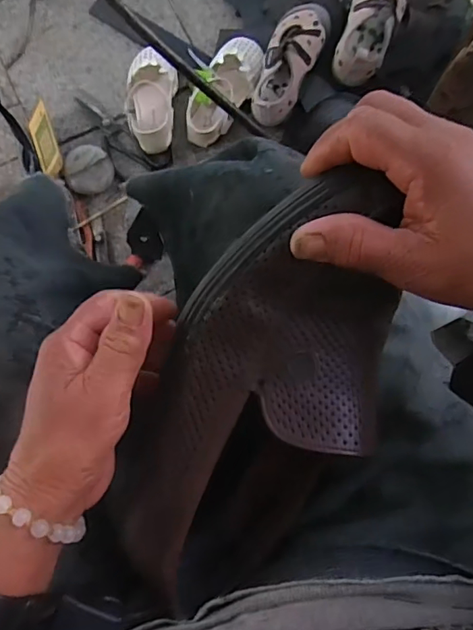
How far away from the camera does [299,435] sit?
0.27 meters

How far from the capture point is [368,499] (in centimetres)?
30.8

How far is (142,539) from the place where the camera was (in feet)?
0.95

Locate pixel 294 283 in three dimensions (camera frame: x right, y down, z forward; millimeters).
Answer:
(29, -16, 262)

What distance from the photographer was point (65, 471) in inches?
9.25

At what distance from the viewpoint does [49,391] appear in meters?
0.24

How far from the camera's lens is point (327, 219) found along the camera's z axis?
0.774 ft

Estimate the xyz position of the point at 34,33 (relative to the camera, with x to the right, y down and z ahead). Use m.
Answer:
(-0.329, -0.458, 0.835)

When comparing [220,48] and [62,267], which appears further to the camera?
[220,48]

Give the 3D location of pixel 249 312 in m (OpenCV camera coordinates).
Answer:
(0.007, -0.001, 0.262)

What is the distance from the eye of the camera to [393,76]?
0.80m

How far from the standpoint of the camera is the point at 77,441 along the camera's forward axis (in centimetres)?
23.7

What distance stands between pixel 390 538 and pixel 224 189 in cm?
24.4

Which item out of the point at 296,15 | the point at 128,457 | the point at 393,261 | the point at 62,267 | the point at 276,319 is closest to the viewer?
the point at 393,261

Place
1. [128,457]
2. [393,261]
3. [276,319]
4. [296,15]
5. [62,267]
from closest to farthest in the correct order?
[393,261]
[276,319]
[128,457]
[62,267]
[296,15]

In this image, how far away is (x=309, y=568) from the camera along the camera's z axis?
0.28 m

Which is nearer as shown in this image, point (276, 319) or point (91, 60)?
point (276, 319)

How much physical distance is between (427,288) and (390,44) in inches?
26.65

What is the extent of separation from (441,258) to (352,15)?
679mm

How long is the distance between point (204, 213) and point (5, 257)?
0.15 metres

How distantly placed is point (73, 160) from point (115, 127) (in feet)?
0.30

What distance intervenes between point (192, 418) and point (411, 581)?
15.0cm

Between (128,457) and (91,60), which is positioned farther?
(91,60)
